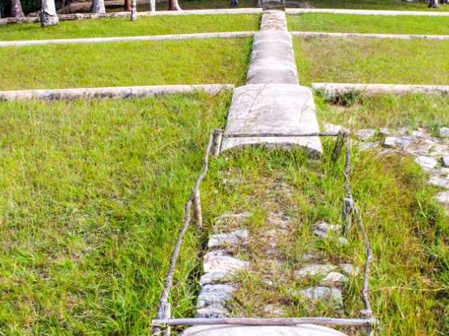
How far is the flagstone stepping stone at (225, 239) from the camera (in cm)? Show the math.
Opposite edges: (207, 243), (249, 234)
Physical span: about 25.2 cm
Span in the image = sqrt((249 - 207)^2 + (243 - 234)^2) = 43 px
Focal length: about 730 px
Depth = focal length * physical span / span in the image = 730 * 25.2 / 43 = 427.8 cm
